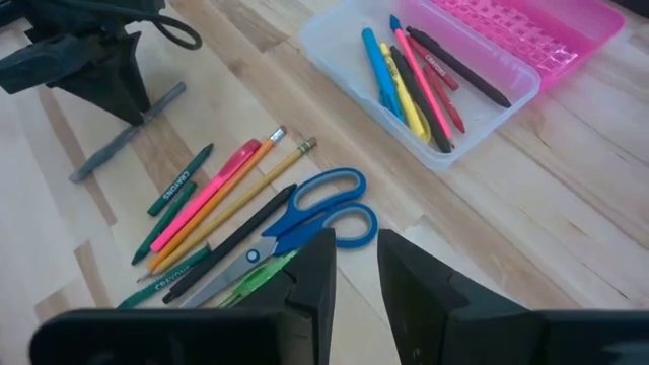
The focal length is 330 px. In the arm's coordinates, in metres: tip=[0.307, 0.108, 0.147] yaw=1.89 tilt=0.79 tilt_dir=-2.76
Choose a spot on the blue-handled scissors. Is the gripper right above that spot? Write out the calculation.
Blue-handled scissors: pixel (319, 207)
Where the gripper would land: (352, 296)
Offset right in the picture ≈ -0.026 m
Offset up in the picture ≈ 0.073 m
Picture right, in the arm's axes = (cos(yaw), sin(yaw)) = (cos(1.89), sin(1.89)) = (-0.314, 0.949)
Picture up, in the arm's axes = (-sin(yaw), cos(yaw)) = (-0.949, -0.314)
Move = offset right × picture right + offset up × picture up = -0.026 × (-0.314, 0.949) + 0.073 × (-0.949, -0.314) = (-0.061, -0.048) m
Goal = tip + move = (0.307, 0.108) + (-0.061, -0.048) = (0.246, 0.060) m
Distance to move = √((-0.061)² + (-0.048)²) = 0.078 m
Lined up (within 0.02 m)? 0.078 ≥ 0.02, so no
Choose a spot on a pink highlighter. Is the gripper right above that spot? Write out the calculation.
Pink highlighter: pixel (195, 205)
Where the gripper would land: (352, 296)
Offset right in the picture ≈ -0.139 m
Offset up in the picture ≈ 0.079 m
Picture right, in the arm's axes = (cos(yaw), sin(yaw)) = (cos(1.89), sin(1.89)) = (-0.314, 0.949)
Picture up, in the arm's axes = (-sin(yaw), cos(yaw)) = (-0.949, -0.314)
Move = offset right × picture right + offset up × picture up = -0.139 × (-0.314, 0.949) + 0.079 × (-0.949, -0.314) = (-0.031, -0.157) m
Goal = tip + move = (0.307, 0.108) + (-0.031, -0.157) = (0.276, -0.049) m
Distance to move = √((-0.031)² + (-0.157)²) = 0.160 m
Lined up (within 0.02 m)? 0.160 ≥ 0.02, so no
